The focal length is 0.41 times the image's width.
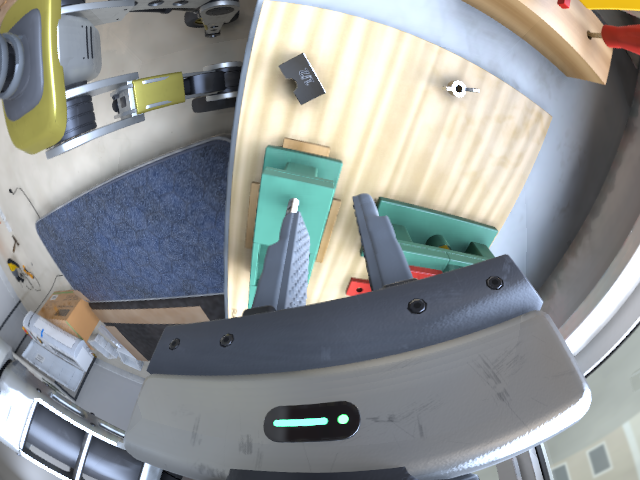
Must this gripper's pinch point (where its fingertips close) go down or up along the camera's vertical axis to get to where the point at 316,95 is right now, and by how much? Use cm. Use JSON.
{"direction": "up", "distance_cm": 11.5}

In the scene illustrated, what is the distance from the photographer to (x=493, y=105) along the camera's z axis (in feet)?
0.724

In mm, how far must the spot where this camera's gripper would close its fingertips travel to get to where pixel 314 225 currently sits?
61

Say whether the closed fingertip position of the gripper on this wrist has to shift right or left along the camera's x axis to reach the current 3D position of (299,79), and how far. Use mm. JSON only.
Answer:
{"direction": "left", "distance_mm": 24}

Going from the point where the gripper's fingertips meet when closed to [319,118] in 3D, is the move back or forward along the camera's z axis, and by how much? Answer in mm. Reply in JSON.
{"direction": "forward", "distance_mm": 90}

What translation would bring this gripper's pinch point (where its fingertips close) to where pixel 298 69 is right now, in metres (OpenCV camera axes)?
(-0.025, -0.136, 0.044)

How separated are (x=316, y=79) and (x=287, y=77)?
0.026m

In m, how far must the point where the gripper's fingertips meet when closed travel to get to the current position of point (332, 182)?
0.062

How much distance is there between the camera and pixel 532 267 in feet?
1.207

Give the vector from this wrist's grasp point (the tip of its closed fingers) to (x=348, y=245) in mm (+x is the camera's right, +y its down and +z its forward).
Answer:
(30, 20, 176)

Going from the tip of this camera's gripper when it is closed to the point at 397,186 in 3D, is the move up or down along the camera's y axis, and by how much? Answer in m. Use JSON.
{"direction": "up", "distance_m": 0.047}

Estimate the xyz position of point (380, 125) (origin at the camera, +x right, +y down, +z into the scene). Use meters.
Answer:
(0.061, -0.116, 0.245)

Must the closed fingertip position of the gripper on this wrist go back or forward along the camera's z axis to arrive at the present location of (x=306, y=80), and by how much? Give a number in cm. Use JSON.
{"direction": "forward", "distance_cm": 4.9}

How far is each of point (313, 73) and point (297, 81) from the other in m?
0.016

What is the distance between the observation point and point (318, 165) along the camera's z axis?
25.9cm

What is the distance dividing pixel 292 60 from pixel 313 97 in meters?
0.039

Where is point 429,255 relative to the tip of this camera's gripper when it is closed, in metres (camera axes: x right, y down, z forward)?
(0.096, 0.027, 0.077)

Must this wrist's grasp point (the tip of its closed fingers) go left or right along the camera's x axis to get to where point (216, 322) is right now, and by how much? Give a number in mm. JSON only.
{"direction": "left", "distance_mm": 37}

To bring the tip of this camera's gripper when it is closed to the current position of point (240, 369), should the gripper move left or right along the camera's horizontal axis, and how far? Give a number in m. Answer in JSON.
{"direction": "left", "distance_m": 0.025}

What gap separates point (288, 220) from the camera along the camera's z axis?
0.463ft
